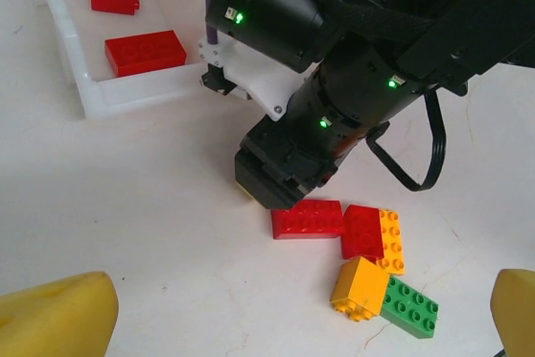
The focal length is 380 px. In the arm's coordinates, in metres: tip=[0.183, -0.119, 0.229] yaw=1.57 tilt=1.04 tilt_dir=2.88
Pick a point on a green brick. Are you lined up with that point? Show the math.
Green brick: at (406, 306)
Spot straight below the gripper: (177, 344)
Offset right in the image ≈ 0.188 m
Offset up in the image ≈ 0.032 m
Image right, in the arm's axes = (cos(yaw), sin(yaw)) = (cos(1.57), sin(1.57)) = (0.001, 1.000)
Image up, in the arm's axes = (-sin(yaw), cos(yaw)) = (-1.000, 0.001)
Move = offset right × image right + offset up × image up = 0.188 × (0.001, 1.000) + 0.032 × (-1.000, 0.001) = (-0.032, 0.188) m
Goal = tip + move = (0.183, -0.119) + (-0.032, 0.188) = (0.151, 0.069) m
Length of the move = √((-0.032)² + 0.188²) = 0.191 m
Lined up (within 0.02 m)? 0.191 ≥ 0.02, so no
